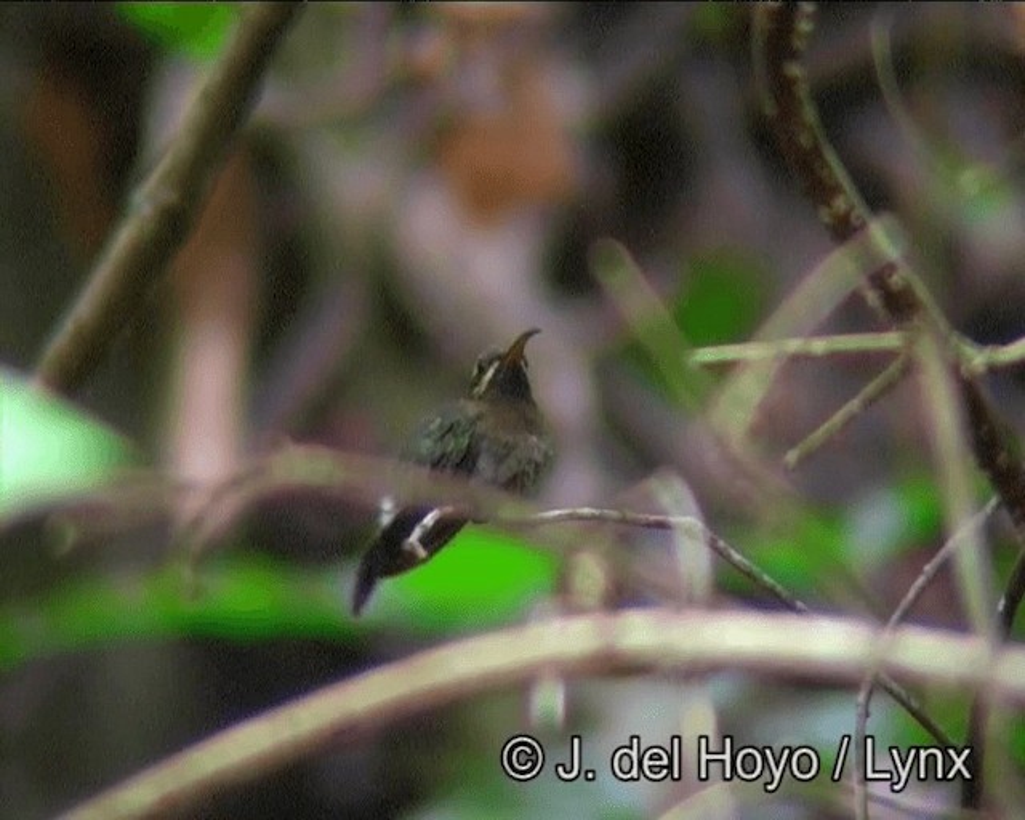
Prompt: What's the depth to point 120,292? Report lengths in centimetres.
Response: 120.9 centimetres, roughly.

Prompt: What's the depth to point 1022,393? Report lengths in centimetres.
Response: 106.8 centimetres, roughly.

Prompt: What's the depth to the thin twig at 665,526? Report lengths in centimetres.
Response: 81.8 centimetres, roughly.

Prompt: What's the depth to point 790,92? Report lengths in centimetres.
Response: 93.0 centimetres, roughly.

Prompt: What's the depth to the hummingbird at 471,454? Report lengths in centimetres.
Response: 79.9 centimetres, roughly.

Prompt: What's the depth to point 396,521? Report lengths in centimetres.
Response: 79.2 centimetres, roughly.

